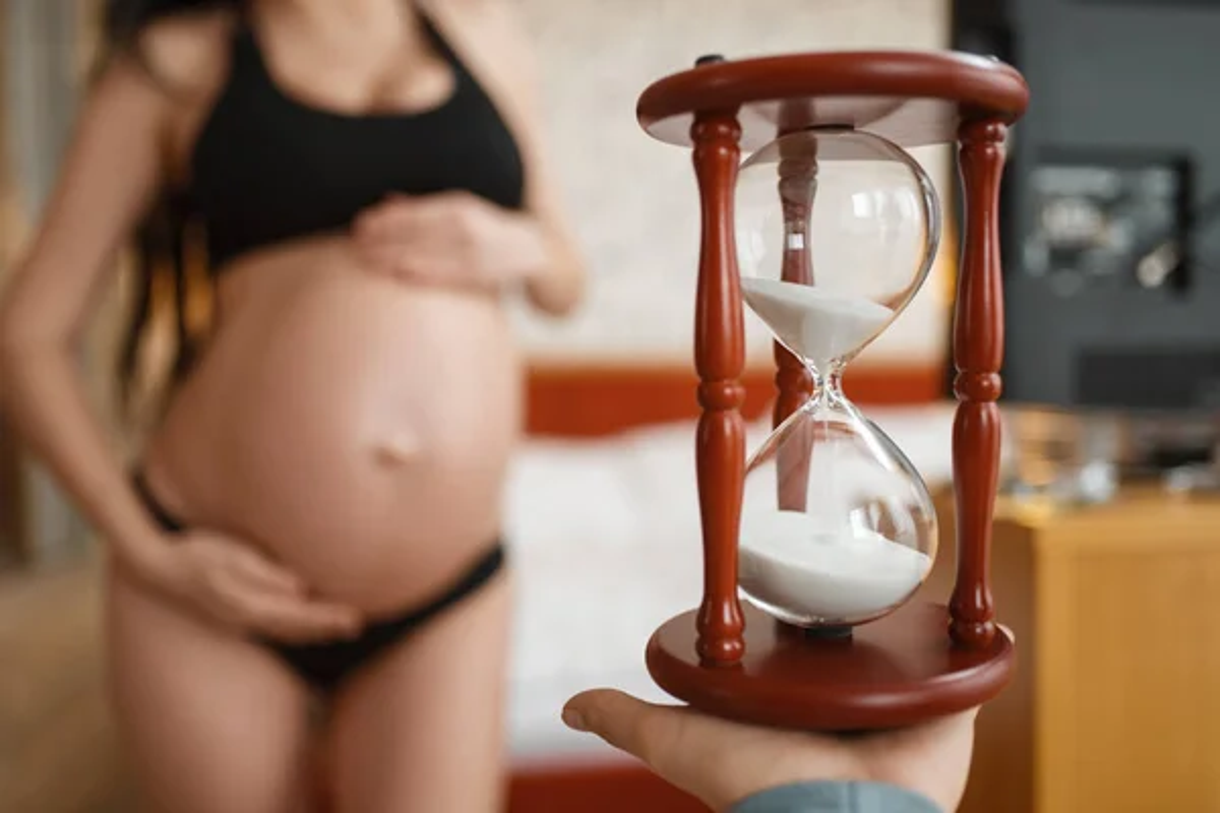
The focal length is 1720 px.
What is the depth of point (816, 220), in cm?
52.4
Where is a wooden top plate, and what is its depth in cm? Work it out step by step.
Location: (840, 96)
Edge pixels: (641, 100), (1027, 88)
Span in the image = √((1027 − 641)² + (100 − 88)²) = 386 px
Actual span ≈ 11.3 cm
Distance from the camera = focal length × actual span ÷ span in the image = 1720 × 11.3 ÷ 386 = 50.4 cm
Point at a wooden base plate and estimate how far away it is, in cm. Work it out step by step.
Location: (834, 673)
Edge pixels: (651, 673), (1013, 665)
Span in the image = √((1013 − 651)² + (673 − 665)²) = 362 px
Actual span ≈ 10.7 cm
Distance from the camera = focal length × actual span ÷ span in the image = 1720 × 10.7 ÷ 362 = 50.8 cm
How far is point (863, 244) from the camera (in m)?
0.52
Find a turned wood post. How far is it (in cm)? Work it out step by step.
Location: (720, 389)
Edge pixels: (716, 112), (720, 661)
Span in the image = √((720 − 716)² + (661 − 112)²) = 549 px
Actual span ≈ 16.4 cm
Distance from the camera = focal length × actual span ÷ span in the image = 1720 × 16.4 ÷ 549 = 51.4 cm
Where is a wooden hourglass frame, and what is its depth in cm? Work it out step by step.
Location: (918, 631)
Edge pixels: (832, 728), (844, 57)
Span in the image = √((844 − 832)² + (728 − 57)²) = 671 px
Actual span ≈ 20.1 cm
Distance from the camera = focal length × actual span ÷ span in the image = 1720 × 20.1 ÷ 671 = 51.5 cm
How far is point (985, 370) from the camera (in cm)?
54.2
